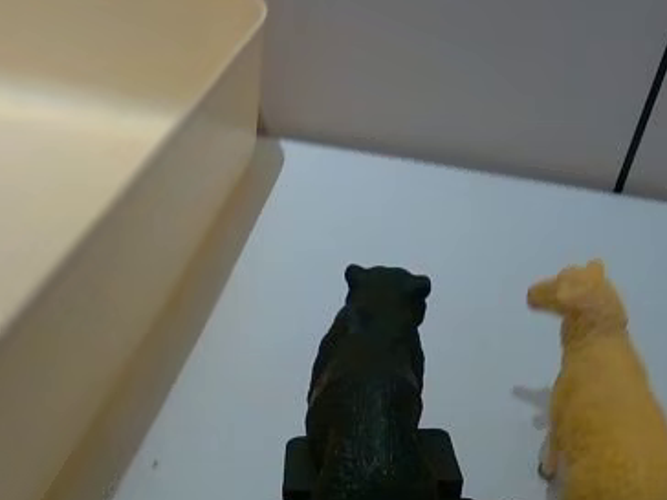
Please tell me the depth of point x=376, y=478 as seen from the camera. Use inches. It's roughly 5.6 in from the lens.
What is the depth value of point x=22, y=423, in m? Looks like 0.181 m.
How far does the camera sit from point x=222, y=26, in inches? Around 14.3 in.
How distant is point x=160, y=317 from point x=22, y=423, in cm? I get 9.6 cm.
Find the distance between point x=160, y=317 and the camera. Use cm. Looks like 27.5 cm.
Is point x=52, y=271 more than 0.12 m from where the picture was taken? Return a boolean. True
